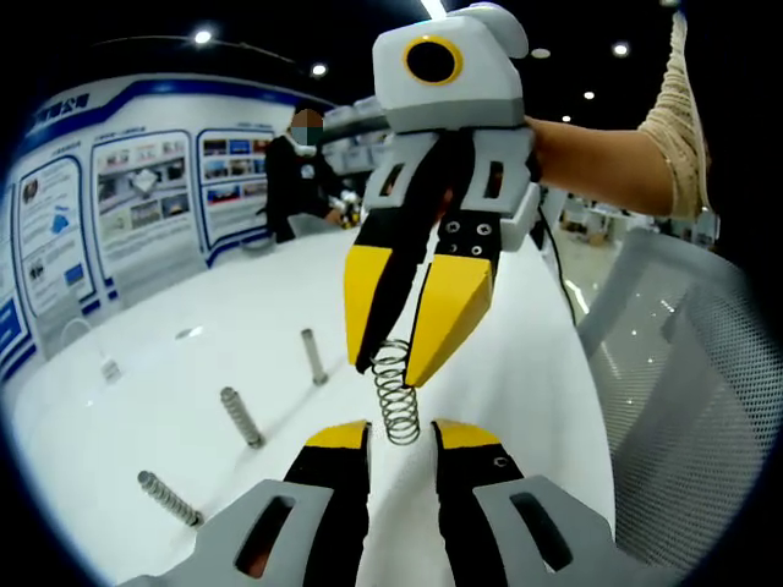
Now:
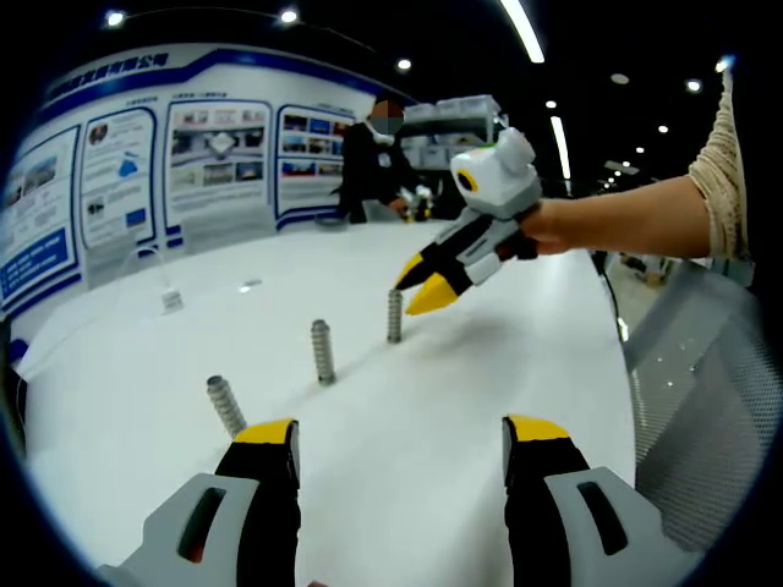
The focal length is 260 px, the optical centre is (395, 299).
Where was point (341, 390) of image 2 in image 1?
[275, 447]
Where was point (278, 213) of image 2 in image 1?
[209, 244]
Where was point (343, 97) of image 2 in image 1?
[260, 112]
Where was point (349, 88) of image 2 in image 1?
[266, 102]
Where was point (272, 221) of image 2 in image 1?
[203, 255]
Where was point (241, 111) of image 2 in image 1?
[161, 144]
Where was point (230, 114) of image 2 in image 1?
[150, 148]
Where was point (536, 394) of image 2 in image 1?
[486, 416]
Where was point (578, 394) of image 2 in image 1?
[536, 404]
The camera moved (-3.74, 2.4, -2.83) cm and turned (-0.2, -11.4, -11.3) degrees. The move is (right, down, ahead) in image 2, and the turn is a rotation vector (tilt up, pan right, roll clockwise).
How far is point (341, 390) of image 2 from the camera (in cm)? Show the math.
In image 1: (275, 447)
Lens distortion: too large to triangulate
Depth by eye ~ 20.6 cm
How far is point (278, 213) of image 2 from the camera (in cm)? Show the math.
In image 1: (209, 244)
Lens distortion: too large to triangulate
Depth by eye ~ 207.5 cm
